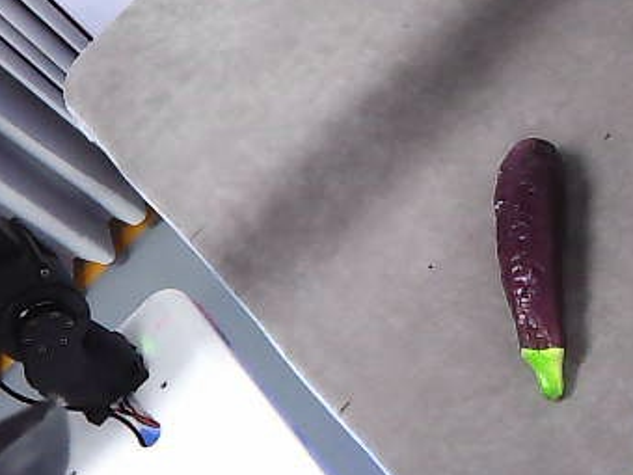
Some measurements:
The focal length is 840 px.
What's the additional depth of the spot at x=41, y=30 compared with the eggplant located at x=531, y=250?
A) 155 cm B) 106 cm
B
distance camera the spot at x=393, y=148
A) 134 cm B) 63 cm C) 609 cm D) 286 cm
B
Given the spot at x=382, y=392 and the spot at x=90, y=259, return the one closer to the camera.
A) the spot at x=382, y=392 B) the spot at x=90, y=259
A
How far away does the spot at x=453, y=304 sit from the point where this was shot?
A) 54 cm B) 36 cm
A
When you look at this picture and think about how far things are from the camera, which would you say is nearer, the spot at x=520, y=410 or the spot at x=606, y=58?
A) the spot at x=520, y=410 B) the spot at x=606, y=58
A
